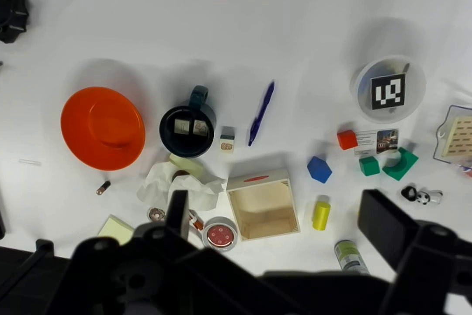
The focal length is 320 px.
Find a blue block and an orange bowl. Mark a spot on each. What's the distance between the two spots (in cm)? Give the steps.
Blue block: at (319, 169), depth ≈ 63.8 cm
Orange bowl: at (102, 127), depth ≈ 71.0 cm
Difference in the image plane ≈ 46.6 cm
Depth difference = 71.0 − 63.8 = 7.2 cm
Distance = √(difference in the image plane² + depth difference²) = √(46.6² + 7.2²) = 47.2 cm
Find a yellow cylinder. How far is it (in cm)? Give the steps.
Location: (321, 215)
Edge pixels: (317, 230), (324, 201)
Apparent size = √((324 − 317)² + (230 − 201)²) = 30 px
Real size ≈ 6.7 cm
Depth = focal length × real size ÷ apparent size = 320 × 6.7 ÷ 30 = 71.5 cm
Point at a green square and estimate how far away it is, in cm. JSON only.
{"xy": [369, 166], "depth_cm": 65.1}
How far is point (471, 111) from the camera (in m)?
0.591
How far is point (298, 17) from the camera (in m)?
0.591
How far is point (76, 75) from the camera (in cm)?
68.3
